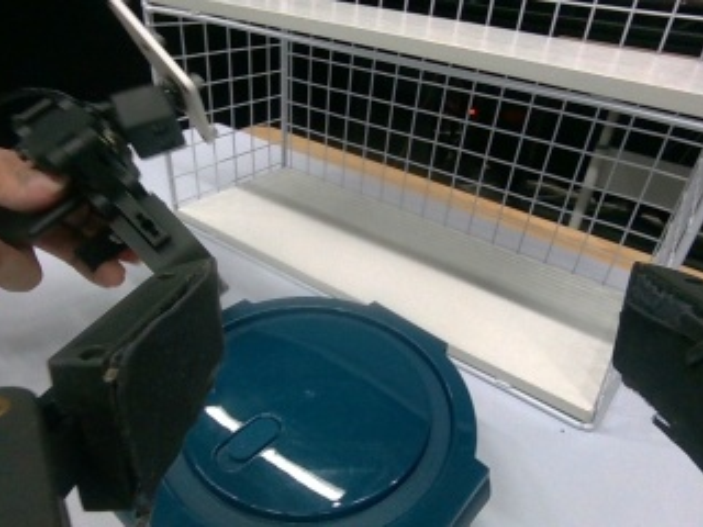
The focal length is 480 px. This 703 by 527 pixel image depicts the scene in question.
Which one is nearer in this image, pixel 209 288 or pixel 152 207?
pixel 209 288

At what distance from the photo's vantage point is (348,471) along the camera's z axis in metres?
0.18

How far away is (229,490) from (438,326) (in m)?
0.20

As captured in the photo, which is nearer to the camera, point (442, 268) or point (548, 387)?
point (548, 387)

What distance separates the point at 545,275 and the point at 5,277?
38.2 cm

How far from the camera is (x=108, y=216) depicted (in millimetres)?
210

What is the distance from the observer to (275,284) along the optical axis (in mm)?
397

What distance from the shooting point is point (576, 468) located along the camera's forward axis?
267mm

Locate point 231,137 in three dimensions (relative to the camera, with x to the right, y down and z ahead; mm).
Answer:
(-166, -176, 673)

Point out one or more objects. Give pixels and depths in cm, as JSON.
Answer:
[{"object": "lid", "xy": [313, 429], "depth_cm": 19.5}]

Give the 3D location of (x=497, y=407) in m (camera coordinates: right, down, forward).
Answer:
(0.094, 0.092, 0.302)

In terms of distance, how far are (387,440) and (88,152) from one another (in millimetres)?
176

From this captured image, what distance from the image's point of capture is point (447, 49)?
246 millimetres

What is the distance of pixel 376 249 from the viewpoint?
426 mm

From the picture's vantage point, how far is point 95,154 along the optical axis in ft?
0.69

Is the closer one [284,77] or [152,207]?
[152,207]

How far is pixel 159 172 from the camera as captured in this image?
559 mm

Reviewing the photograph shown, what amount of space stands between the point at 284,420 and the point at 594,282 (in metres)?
0.32
